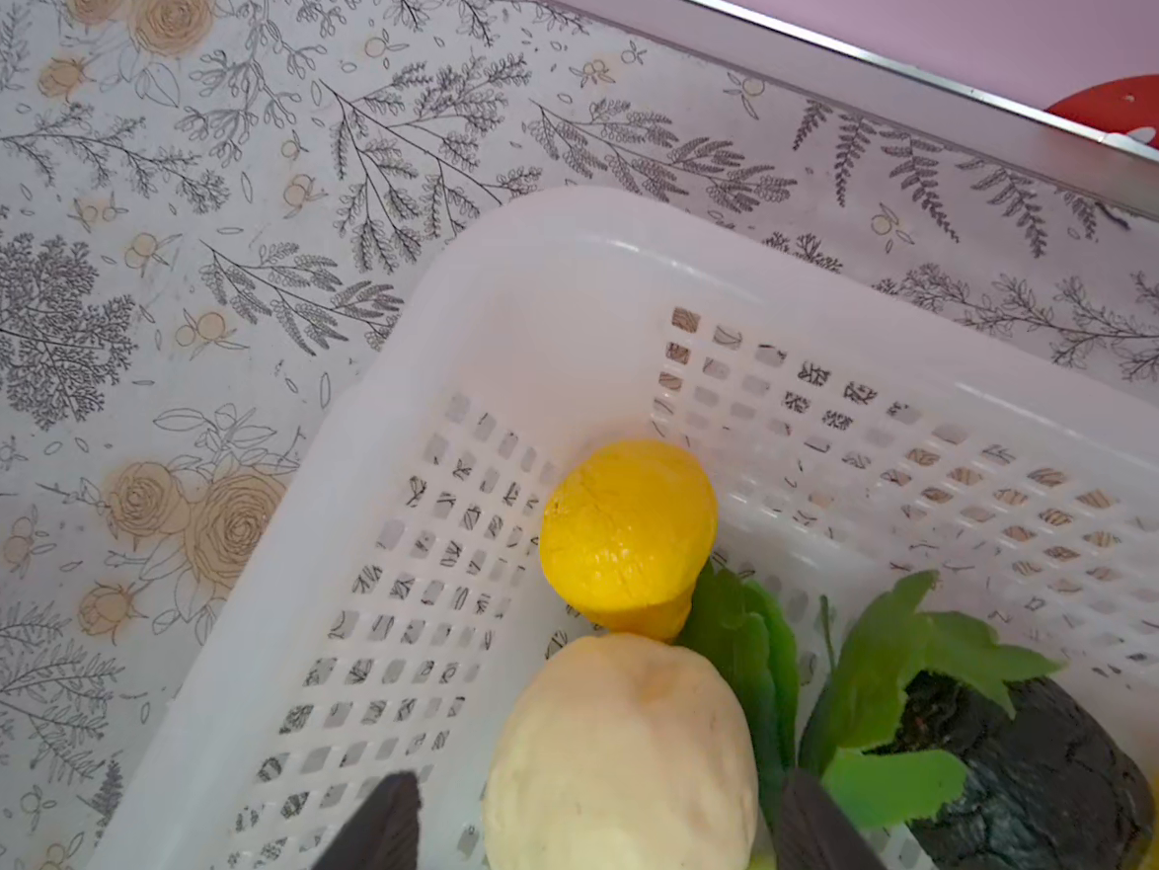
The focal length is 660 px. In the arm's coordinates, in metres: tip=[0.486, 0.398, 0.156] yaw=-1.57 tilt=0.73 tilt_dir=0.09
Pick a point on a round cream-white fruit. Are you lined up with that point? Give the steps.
Round cream-white fruit: at (613, 784)
Spot straight below the gripper: (611, 739)
Gap right in the image ≈ 0.001 m
Gap up in the image ≈ -0.009 m
Image right, in the arm's axes = (cos(yaw), sin(yaw)) = (cos(-1.57), sin(-1.57)) = (0.001, -1.000)
Image up, in the arm's axes = (-sin(yaw), cos(yaw)) = (1.000, 0.001)
Move = gap right × image right + gap up × image up = 0.001 × (0.001, -1.000) + (-0.009) × (1.000, 0.001) = (-0.009, -0.001) m
New position = tip + move = (0.486, 0.398) + (-0.009, -0.001) = (0.477, 0.397) m
Length of the move = √((-0.009)² + (-0.001)²) = 0.009 m
Lined up (within 0.02 m)? 0.009 < 0.02, so yes
